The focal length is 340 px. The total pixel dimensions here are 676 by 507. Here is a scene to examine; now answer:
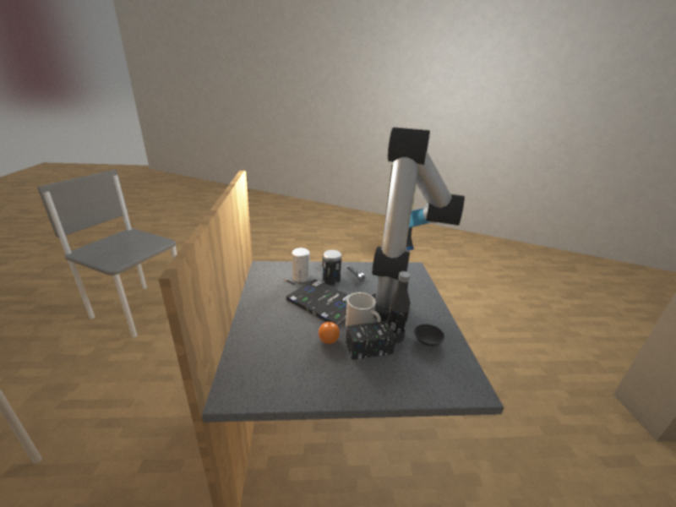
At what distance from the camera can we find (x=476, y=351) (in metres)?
2.03

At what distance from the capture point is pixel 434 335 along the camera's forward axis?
1.08m

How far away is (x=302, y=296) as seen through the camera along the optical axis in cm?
122.2

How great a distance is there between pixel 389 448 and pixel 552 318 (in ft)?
5.18

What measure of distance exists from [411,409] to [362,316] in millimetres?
299

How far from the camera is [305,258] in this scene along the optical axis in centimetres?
128.5

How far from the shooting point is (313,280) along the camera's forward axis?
4.310 ft

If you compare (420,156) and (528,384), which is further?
(528,384)

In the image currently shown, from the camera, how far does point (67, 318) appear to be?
2131 mm

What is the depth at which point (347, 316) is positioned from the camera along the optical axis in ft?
3.56

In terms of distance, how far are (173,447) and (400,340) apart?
3.667ft

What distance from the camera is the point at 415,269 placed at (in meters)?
1.46

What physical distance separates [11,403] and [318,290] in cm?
159.8

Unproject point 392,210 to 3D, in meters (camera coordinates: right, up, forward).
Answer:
(0.165, 0.129, 1.029)

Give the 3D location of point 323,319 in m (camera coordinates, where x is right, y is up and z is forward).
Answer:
(-0.049, -0.221, 1.133)

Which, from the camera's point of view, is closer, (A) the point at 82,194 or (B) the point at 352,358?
(B) the point at 352,358

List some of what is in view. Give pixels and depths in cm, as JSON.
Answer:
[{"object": "mug", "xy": [361, 313], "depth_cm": 104.5}, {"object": "bottle", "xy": [400, 308], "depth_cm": 99.2}, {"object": "jar", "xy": [331, 267], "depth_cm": 128.3}, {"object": "box", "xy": [370, 340], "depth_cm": 96.3}]

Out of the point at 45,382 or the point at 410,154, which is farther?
the point at 45,382
